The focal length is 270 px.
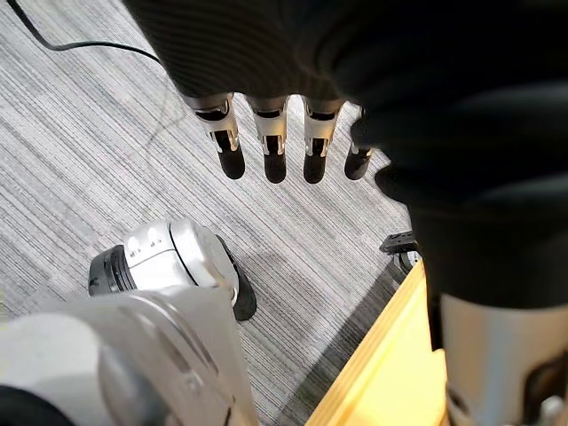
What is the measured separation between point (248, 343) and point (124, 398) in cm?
48.8

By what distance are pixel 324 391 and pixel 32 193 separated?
68.6 centimetres

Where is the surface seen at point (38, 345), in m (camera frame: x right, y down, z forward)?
(-0.078, 0.038, 0.080)

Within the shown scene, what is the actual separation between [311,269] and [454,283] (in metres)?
0.543

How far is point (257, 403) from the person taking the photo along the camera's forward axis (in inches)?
20.62

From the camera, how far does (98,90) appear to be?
0.524 metres

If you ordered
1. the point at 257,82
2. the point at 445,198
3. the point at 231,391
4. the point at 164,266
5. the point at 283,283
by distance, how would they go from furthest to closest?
the point at 283,283 > the point at 164,266 > the point at 231,391 > the point at 257,82 > the point at 445,198

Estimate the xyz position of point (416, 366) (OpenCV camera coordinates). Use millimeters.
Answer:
(193, 223, 411)

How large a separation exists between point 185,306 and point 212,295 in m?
0.052

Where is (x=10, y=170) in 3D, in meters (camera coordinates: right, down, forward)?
(-0.503, -0.093, 0.465)

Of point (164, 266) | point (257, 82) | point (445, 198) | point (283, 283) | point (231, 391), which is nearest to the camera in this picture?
point (445, 198)

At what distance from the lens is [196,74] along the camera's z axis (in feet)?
0.266

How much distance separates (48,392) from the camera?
0.071 meters

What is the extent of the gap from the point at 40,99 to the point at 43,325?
62.3 centimetres

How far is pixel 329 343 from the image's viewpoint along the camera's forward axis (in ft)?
1.915

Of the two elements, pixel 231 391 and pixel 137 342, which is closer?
pixel 137 342

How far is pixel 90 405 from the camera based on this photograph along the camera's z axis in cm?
7.4

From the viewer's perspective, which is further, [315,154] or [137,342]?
[315,154]

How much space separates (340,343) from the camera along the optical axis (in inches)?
23.26

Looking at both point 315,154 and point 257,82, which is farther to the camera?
point 315,154

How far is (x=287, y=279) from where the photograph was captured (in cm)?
57.7

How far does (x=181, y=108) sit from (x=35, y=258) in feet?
1.278

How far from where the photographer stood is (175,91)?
56.6 centimetres
